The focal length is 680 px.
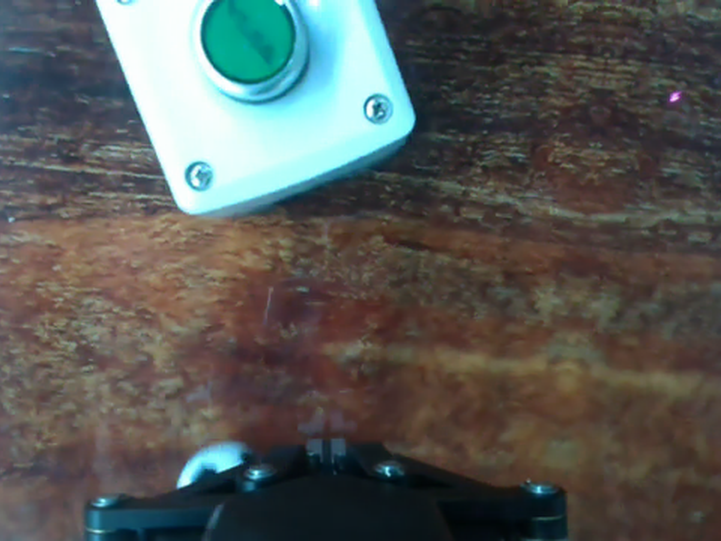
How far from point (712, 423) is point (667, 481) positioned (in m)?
0.028

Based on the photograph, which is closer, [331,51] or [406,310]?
[331,51]

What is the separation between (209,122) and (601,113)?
15.4 cm

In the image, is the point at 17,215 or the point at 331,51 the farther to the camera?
the point at 17,215

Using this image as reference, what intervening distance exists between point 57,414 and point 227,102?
14.9 cm

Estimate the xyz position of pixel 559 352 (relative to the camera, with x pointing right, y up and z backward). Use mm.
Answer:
(76, -31, -264)

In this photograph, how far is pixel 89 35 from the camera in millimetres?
249

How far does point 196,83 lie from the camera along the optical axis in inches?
7.06

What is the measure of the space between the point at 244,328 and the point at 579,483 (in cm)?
14.2

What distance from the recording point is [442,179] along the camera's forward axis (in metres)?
0.258

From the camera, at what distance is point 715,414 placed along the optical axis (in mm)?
268

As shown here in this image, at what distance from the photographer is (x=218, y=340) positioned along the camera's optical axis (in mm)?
258

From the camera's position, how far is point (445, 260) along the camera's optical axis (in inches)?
10.25

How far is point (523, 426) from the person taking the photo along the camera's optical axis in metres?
0.265

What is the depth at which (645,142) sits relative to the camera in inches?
10.23

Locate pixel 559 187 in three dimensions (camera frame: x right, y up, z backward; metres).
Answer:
(0.075, 0.032, -0.260)

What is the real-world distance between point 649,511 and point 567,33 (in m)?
0.185

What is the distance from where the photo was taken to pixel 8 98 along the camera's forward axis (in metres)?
0.249

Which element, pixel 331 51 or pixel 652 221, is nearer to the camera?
pixel 331 51

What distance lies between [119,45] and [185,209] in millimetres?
47

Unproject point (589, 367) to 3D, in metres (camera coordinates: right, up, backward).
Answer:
(0.088, -0.037, -0.265)
